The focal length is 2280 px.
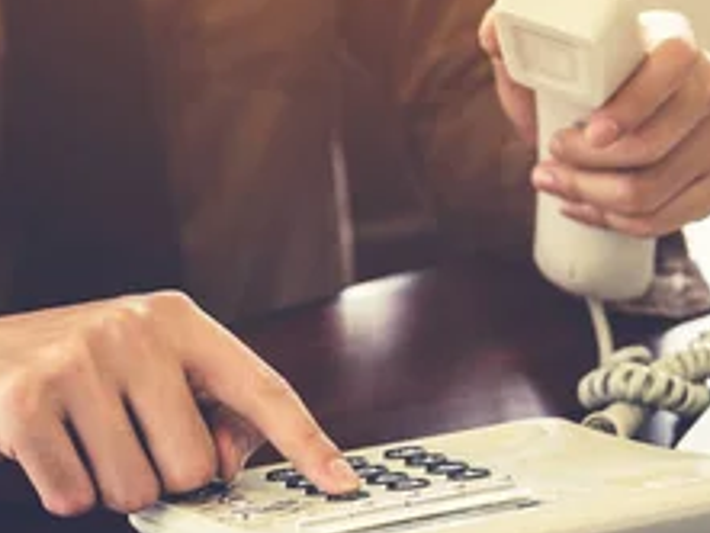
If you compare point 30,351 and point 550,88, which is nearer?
point 30,351

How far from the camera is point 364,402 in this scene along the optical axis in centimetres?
105

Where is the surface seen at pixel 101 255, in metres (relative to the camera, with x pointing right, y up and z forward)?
(-0.16, 0.01, 1.40)

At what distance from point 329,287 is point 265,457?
0.60 meters

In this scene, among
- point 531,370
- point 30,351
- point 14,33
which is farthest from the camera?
point 14,33

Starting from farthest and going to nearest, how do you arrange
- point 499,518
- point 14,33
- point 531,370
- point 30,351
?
point 14,33 > point 531,370 > point 30,351 > point 499,518

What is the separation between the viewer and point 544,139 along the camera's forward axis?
3.63 feet

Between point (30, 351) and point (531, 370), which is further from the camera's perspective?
point (531, 370)

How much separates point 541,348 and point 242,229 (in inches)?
16.8

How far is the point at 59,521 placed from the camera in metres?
0.95

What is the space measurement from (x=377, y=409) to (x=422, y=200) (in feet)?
1.83

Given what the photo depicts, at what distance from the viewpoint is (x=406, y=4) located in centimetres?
152

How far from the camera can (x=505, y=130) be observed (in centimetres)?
140

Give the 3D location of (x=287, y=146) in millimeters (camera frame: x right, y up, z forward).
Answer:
(-44, 80, 1502)

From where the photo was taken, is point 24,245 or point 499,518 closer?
point 499,518

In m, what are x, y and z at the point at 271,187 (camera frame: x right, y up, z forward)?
(-0.05, 0.05, 1.50)

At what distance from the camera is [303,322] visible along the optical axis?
3.79 ft

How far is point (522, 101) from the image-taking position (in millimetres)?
1153

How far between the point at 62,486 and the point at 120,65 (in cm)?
55

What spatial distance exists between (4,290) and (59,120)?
0.11 m

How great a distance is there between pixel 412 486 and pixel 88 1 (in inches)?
25.0

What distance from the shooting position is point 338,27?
5.14 feet

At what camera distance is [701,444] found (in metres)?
0.96
